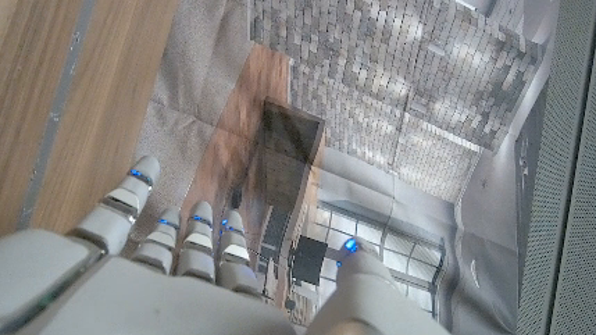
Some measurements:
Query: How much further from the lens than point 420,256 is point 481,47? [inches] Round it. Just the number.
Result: 6
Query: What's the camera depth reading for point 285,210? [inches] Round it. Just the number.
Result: 22
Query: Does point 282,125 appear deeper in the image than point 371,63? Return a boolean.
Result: false
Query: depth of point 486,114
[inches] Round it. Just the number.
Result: 30
